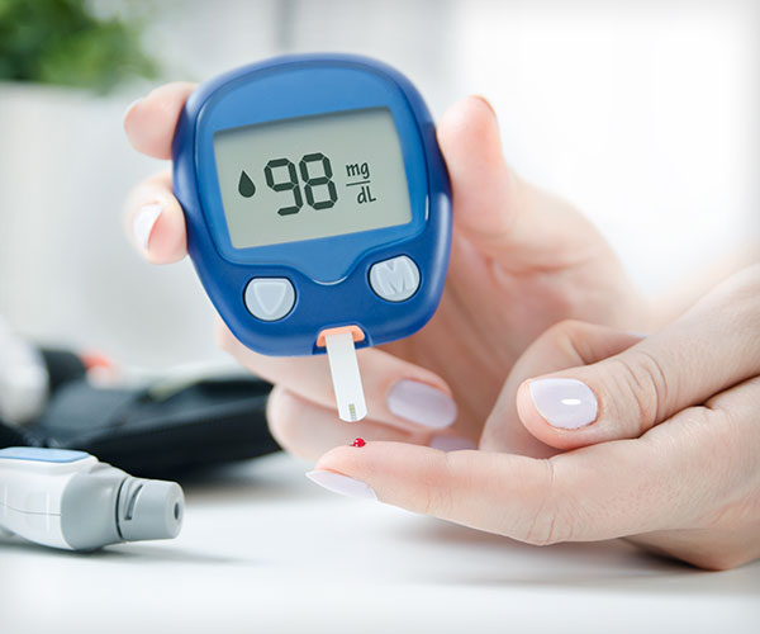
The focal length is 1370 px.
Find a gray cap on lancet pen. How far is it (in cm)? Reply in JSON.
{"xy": [150, 510], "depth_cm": 31.8}
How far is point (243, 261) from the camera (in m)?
0.34
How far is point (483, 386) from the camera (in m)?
0.42
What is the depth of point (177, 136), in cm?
34.4
